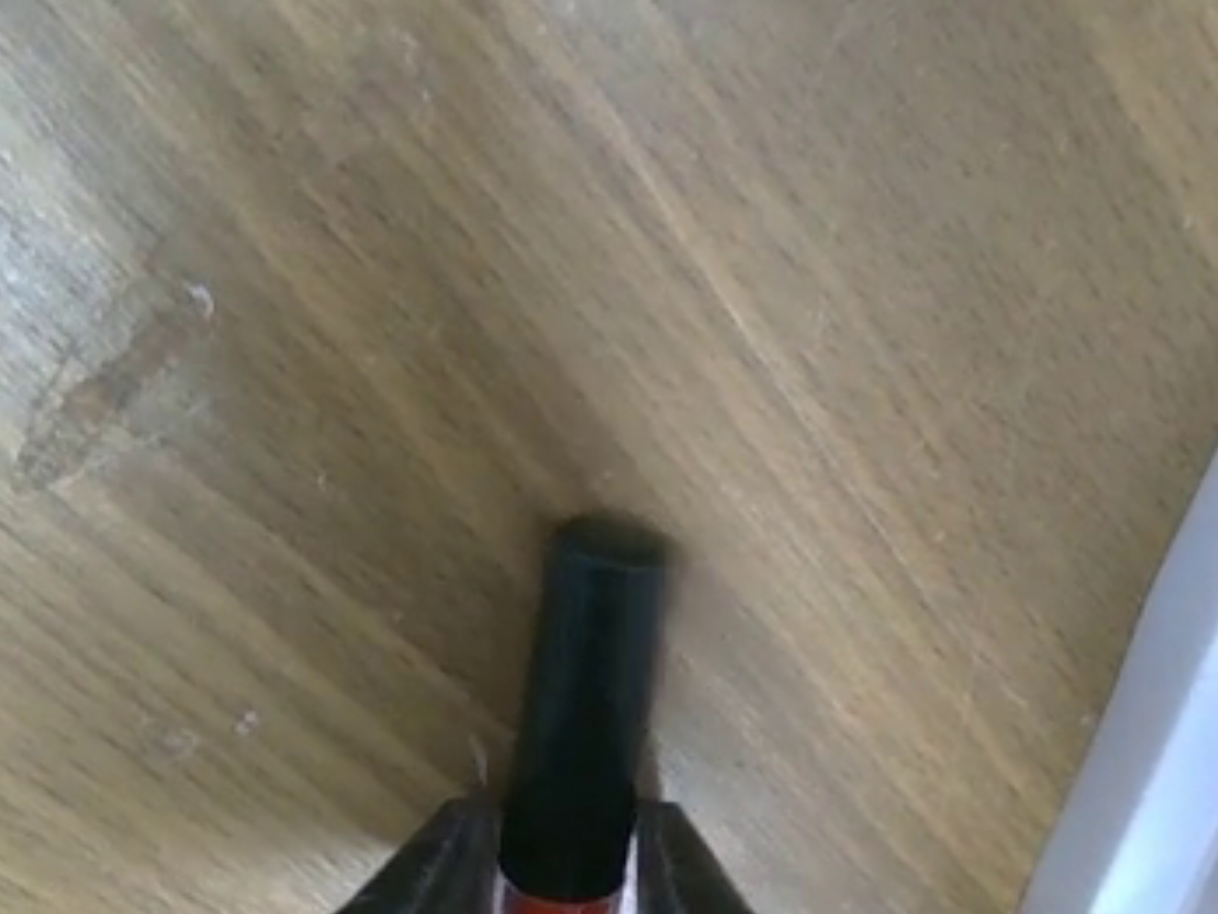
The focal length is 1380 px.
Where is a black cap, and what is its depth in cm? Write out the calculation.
Pixel: (582, 740)
Opposite edges: (556, 897), (614, 519)
Span in pixels = √((614 - 556)² + (897 - 519)²) = 382 px
Physical span ≈ 4.0 cm
Distance = focal length · physical span / span in pixels = 1380 · 4.0 / 382 = 14.5 cm
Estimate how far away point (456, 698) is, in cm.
14.4
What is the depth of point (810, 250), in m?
0.130
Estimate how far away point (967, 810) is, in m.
0.163
